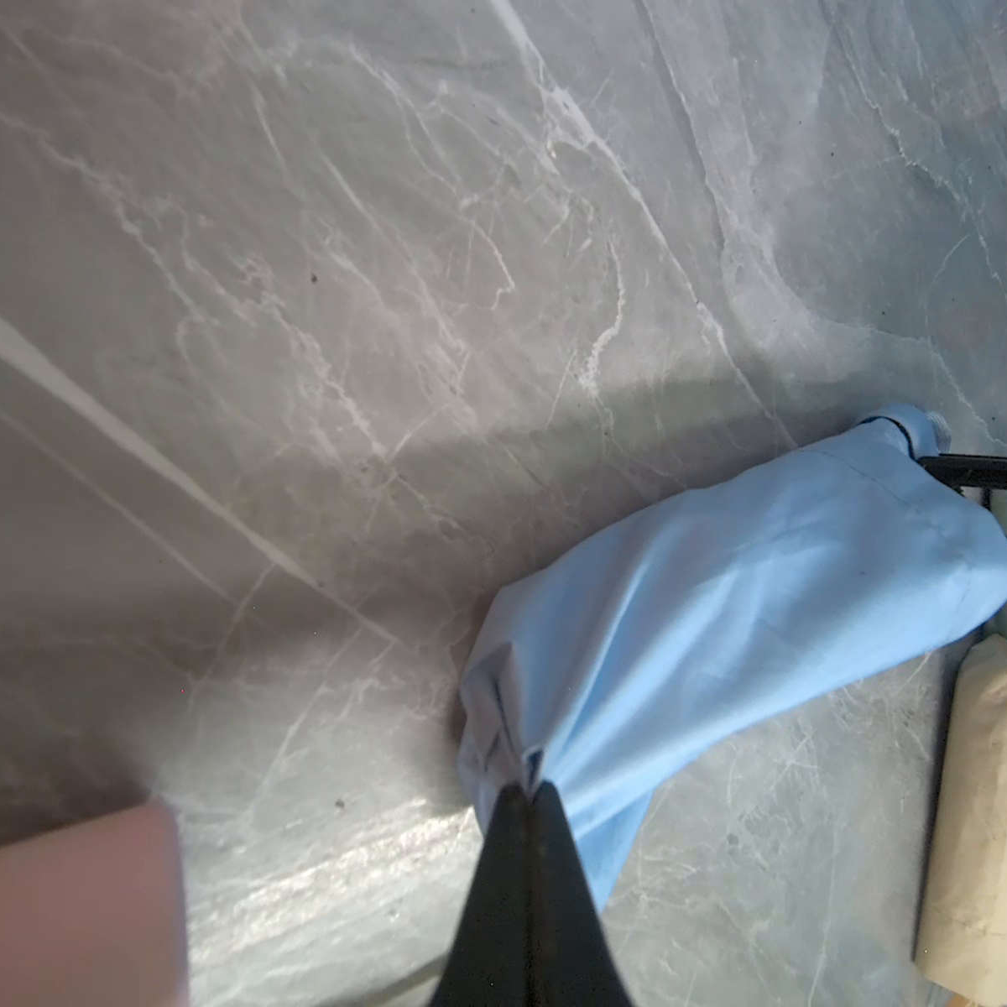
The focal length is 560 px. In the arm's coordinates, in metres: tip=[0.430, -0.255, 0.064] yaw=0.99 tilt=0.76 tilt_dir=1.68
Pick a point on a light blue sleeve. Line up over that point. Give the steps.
Light blue sleeve: at (780, 581)
Where the gripper would land: (415, 721)
Error right in the picture ≈ 0.082 m
Error up in the picture ≈ 0.029 m
Picture right, in the arm's axes = (cos(yaw), sin(yaw)) = (cos(0.99), sin(0.99)) = (0.549, 0.836)
Picture up, in the arm's axes = (-sin(yaw), cos(yaw)) = (-0.836, 0.549)
Move = error right × picture right + error up × picture up = 0.082 × (0.549, 0.836) + 0.029 × (-0.836, 0.549) = (0.021, 0.084) m
New position = tip + move = (0.430, -0.255) + (0.021, 0.084) = (0.451, -0.171) m
Distance to move = √(0.021² + 0.084²) = 0.087 m
Lined up already (within 0.02 m)? 0.087 ≥ 0.02, so no
